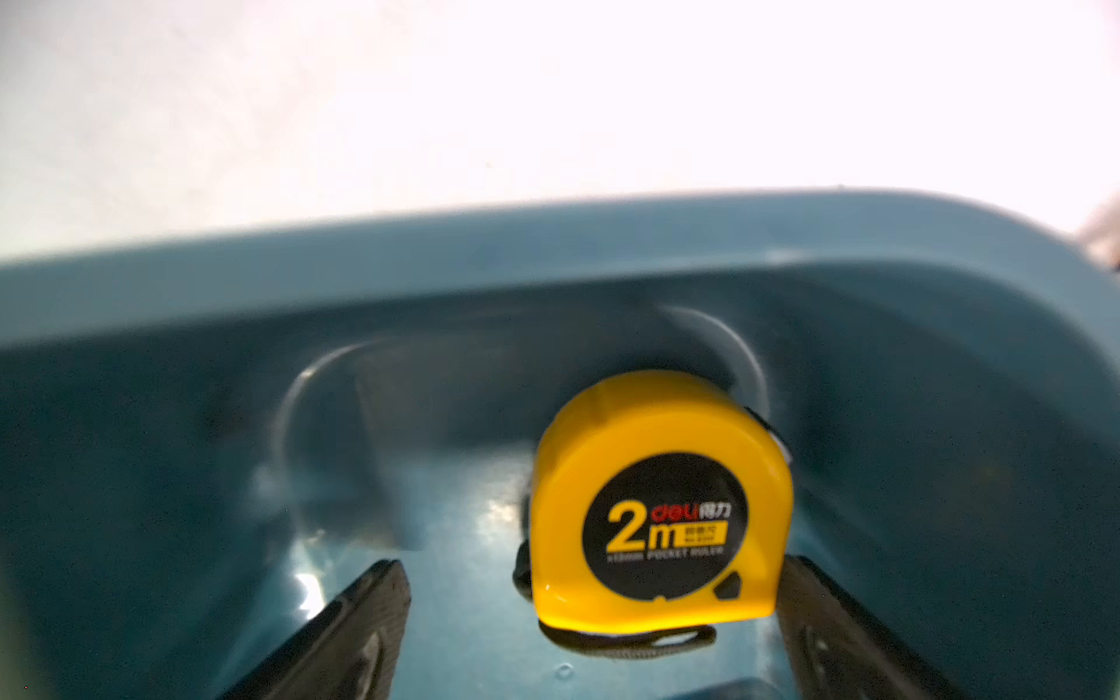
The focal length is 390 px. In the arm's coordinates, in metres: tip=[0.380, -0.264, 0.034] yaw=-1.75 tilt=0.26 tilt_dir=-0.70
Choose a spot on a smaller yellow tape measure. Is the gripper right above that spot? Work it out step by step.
Smaller yellow tape measure: at (662, 487)
Where the gripper would land: (575, 572)
Error right in the image ~ 0.016 m
Error up in the image ~ 0.027 m
Image right, in the arm's axes = (cos(yaw), sin(yaw)) = (cos(-1.75), sin(-1.75)) = (-0.178, -0.984)
Image up, in the arm's axes = (-sin(yaw), cos(yaw)) = (0.984, -0.178)
Move = error right * image right + error up * image up = 0.016 * (-0.178, -0.984) + 0.027 * (0.984, -0.178) = (0.024, -0.021) m
Goal = tip + move = (0.380, -0.264) + (0.024, -0.021) = (0.404, -0.285) m
Distance to move = sqrt(0.024**2 + (-0.021)**2) = 0.032 m
Lined up (within 0.02 m)? 0.032 >= 0.02, so no
